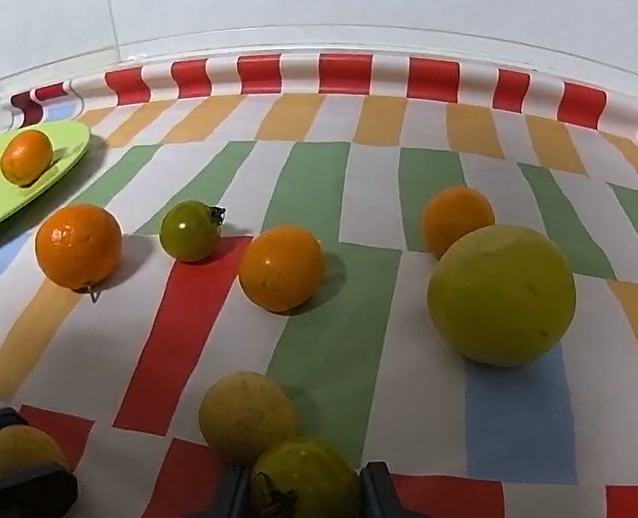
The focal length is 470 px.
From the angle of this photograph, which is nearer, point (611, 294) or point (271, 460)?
point (271, 460)

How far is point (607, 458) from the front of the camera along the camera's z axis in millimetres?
124

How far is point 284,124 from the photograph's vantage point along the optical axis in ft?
1.121

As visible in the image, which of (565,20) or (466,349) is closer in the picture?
(466,349)

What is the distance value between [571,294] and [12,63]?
582mm

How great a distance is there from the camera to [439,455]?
13.0cm

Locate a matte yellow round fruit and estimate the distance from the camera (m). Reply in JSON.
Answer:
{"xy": [247, 415], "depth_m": 0.121}

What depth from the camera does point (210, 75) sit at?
39.9 centimetres

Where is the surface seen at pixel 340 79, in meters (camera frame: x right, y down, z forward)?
(0.020, -0.159, 0.388)

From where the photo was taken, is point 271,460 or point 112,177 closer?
point 271,460

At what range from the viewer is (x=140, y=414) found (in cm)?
14.5

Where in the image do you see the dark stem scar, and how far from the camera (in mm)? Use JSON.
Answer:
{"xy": [274, 503], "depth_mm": 99}

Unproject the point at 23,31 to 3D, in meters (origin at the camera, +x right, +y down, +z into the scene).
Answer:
(-0.320, -0.276, 0.402)

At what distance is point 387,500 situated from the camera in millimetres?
94

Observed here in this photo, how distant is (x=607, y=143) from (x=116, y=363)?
1.305 feet

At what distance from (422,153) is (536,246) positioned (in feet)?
0.557

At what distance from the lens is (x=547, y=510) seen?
11.3 centimetres

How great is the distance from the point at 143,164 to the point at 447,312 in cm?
24.0

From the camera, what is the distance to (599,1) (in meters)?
0.313
